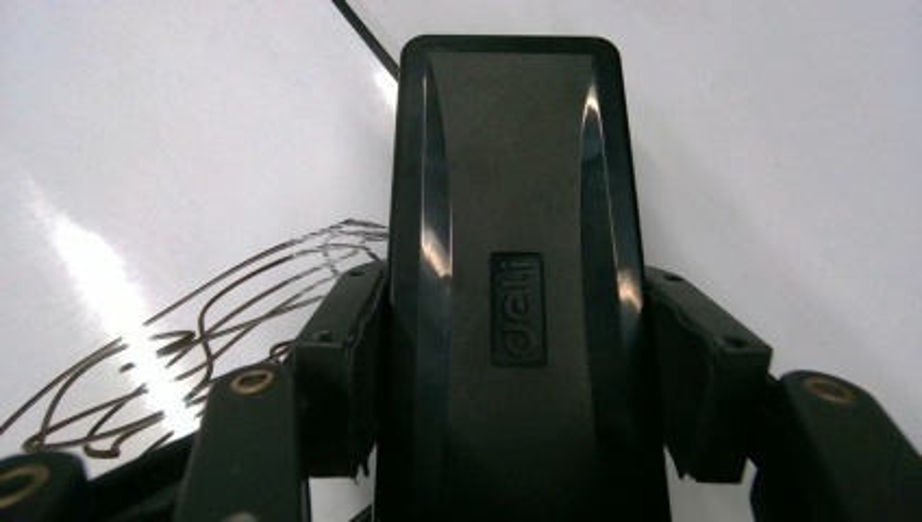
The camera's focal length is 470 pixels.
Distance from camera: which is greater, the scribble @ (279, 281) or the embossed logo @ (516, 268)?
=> the scribble
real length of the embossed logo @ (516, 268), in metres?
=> ~0.018 m
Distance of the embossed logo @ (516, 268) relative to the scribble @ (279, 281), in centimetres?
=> ~6.5 cm
